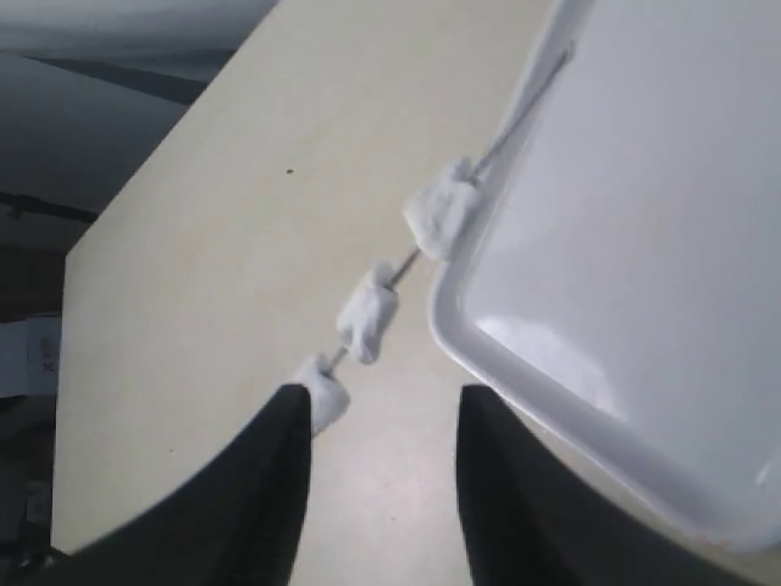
Should the TCP slide left or right to align with the white tray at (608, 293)? Answer: Right
Please tell me the depth of the white tray as seen from the camera. Answer: 0.269m
